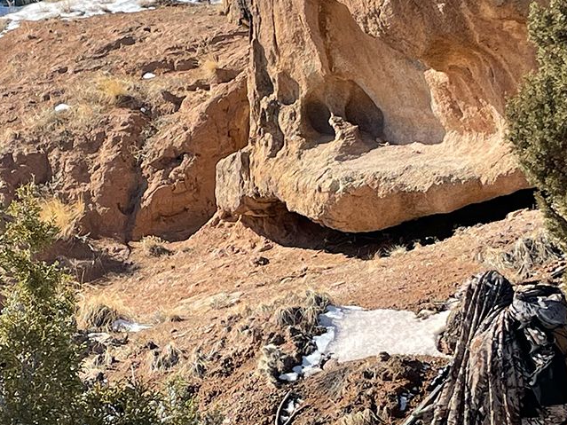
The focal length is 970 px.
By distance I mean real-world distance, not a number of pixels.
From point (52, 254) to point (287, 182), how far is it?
8.89 feet

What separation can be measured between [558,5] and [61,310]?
325cm

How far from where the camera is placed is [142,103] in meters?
11.8

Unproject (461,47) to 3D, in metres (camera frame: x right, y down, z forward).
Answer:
(1.29, -1.20, 7.17)

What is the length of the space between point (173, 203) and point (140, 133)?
105 centimetres

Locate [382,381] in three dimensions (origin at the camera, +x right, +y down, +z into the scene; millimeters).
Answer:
(578, 991, 5745)

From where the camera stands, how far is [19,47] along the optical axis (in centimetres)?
1378

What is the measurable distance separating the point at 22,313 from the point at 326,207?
560 centimetres

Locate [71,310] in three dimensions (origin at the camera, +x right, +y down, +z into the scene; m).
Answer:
(-0.74, 0.34, 3.35)

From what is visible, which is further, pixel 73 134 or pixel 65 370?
pixel 73 134

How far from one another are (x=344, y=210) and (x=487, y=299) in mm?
3888

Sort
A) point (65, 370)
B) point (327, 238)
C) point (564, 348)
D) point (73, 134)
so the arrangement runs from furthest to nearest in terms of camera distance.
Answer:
point (73, 134)
point (327, 238)
point (564, 348)
point (65, 370)

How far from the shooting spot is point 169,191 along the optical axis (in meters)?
10.8

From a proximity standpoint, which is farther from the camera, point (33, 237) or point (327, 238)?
point (327, 238)

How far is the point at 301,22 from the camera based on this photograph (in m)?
8.65

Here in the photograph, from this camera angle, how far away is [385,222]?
8.35 meters

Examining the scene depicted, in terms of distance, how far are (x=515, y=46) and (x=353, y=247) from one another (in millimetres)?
2680

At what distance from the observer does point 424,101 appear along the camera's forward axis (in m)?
8.29

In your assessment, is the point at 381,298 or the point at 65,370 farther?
the point at 381,298

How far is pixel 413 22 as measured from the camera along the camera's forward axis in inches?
281

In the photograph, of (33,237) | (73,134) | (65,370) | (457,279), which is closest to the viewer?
(65,370)

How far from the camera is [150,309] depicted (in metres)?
8.58

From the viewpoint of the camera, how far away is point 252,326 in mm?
6931
